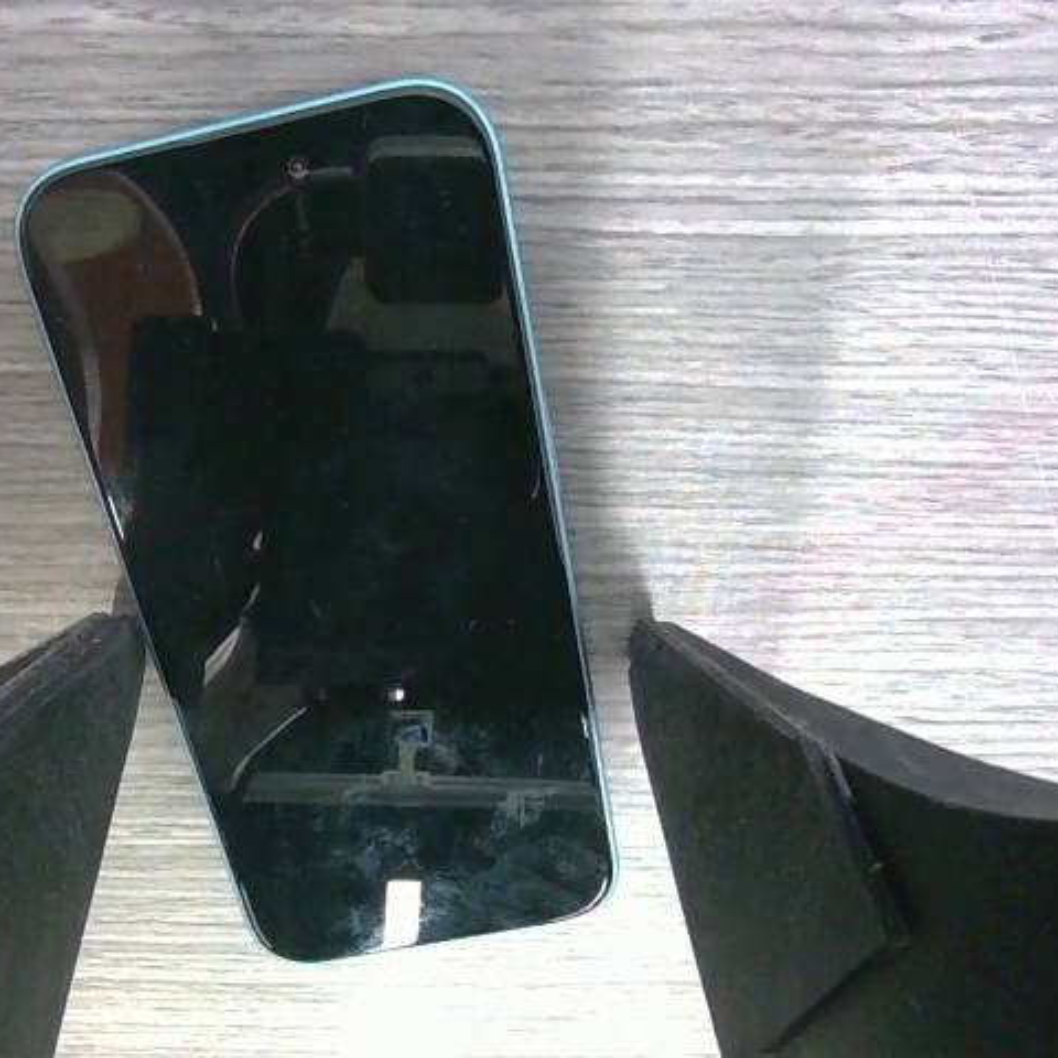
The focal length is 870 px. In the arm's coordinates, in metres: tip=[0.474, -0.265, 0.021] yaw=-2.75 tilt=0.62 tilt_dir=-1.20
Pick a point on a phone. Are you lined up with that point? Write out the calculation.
Phone: pixel (276, 296)
Where the gripper would land if it went straight down: (383, 639)
Offset right in the image: about -0.016 m
Offset up in the image: about 0.058 m
Image right, in the arm's axes = (cos(yaw), sin(yaw)) = (cos(-2.75), sin(-2.75)) = (-0.924, -0.382)
Image up, in the arm's axes = (-sin(yaw), cos(yaw)) = (0.382, -0.924)
Move = offset right * image right + offset up * image up = -0.016 * (-0.924, -0.382) + 0.058 * (0.382, -0.924) = (0.037, -0.047) m
Goal = tip + move = (0.474, -0.265) + (0.037, -0.047) = (0.511, -0.312) m
Distance to move = sqrt(0.037^2 + (-0.047)^2) = 0.060 m
Lined up (within 0.02 m)? 0.060 >= 0.02, so no
